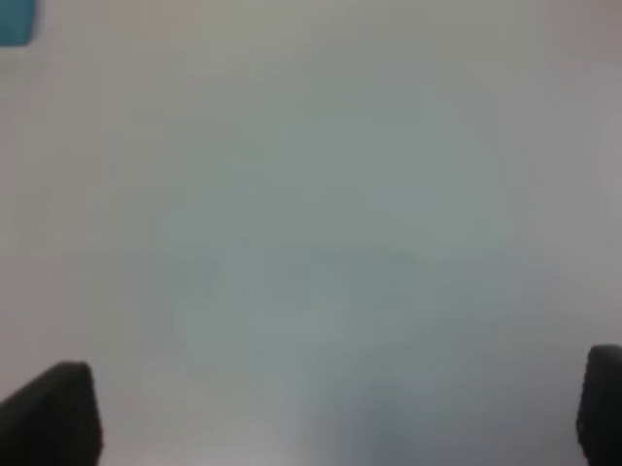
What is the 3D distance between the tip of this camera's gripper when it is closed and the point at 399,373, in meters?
0.190

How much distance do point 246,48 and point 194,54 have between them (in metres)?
0.033

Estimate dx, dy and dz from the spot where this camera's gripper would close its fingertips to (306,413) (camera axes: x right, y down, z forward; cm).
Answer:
(-0.6, 5.9, 17.5)

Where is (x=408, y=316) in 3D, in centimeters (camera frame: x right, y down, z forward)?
(5.0, 4.3, 31.1)

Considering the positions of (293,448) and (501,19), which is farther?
(501,19)

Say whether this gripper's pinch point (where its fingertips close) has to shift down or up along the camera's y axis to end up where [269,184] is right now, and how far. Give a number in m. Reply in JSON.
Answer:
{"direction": "up", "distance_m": 0.058}

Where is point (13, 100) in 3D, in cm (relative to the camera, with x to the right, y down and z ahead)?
(-18.3, -8.1, 36.4)

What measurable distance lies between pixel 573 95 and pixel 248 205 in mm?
206

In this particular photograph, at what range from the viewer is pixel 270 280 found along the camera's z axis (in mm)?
321

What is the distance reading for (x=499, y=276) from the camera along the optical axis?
318 millimetres

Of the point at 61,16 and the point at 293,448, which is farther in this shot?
the point at 61,16

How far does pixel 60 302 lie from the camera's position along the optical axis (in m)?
0.317

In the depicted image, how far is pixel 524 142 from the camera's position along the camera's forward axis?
348mm

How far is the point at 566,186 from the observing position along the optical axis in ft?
1.104

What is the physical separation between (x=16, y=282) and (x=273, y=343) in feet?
0.469

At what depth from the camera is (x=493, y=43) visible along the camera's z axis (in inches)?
14.75

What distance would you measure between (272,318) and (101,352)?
0.089 metres

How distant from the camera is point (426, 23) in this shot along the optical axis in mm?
381

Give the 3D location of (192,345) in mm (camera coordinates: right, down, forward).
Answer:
(-62, 58, 308)

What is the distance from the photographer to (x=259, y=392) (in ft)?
0.980

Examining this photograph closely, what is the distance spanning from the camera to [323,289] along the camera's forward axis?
0.317m

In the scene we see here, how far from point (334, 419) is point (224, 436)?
55mm

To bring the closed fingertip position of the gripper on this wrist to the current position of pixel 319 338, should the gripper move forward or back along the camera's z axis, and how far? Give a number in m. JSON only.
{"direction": "forward", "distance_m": 0.187}

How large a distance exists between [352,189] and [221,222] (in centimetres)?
7.7
